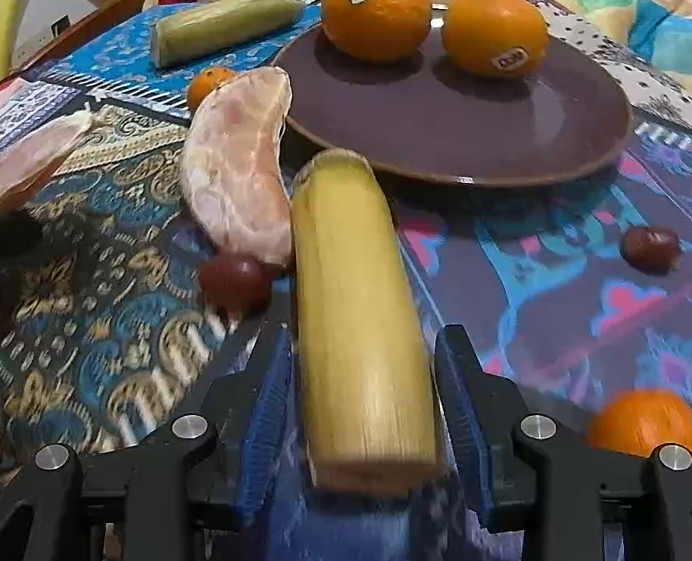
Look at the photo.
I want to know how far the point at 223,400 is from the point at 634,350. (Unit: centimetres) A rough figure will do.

Approximately 14 cm

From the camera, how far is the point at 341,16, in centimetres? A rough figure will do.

Approximately 23 cm

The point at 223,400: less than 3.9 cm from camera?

No

